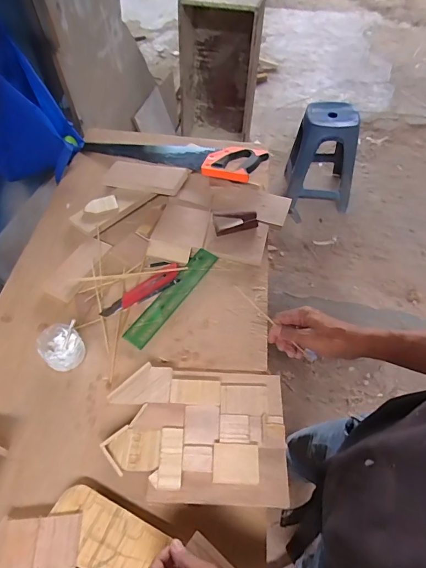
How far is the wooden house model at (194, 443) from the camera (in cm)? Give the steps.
Edge pixels: (100, 444), (285, 444)
True size ~ 28.7 cm
Size in the image = 285 - 100 = 185 px
Focal length ~ 360 px
Distance = focal length * true size / size in the image = 360 * 28.7 / 185 = 55.8 cm
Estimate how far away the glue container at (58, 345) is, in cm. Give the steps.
Edge pixels: (52, 324), (69, 370)
True size ~ 8.6 cm
Size in the image = sqrt((69 - 52)**2 + (370 - 324)**2) = 49 px
Distance = focal length * true size / size in the image = 360 * 8.6 / 49 = 63.2 cm
